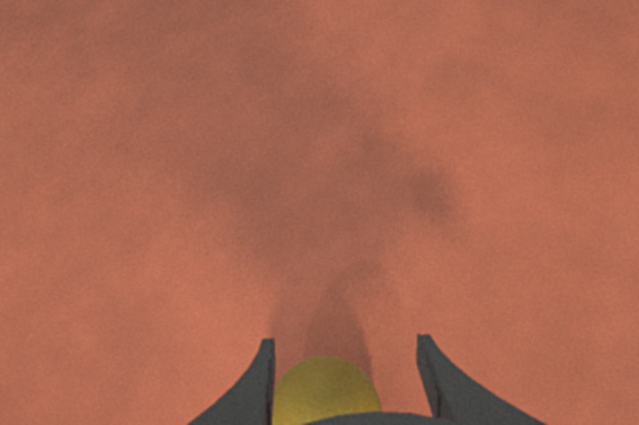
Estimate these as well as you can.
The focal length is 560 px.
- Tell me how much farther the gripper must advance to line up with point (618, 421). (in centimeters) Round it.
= 2
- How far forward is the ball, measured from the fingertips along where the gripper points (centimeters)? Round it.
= 2
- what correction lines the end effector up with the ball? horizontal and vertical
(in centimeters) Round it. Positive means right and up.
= (-1, -3)
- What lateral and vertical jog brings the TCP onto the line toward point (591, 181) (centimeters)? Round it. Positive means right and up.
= (+11, +1)
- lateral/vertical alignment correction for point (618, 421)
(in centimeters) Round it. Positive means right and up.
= (+9, -4)
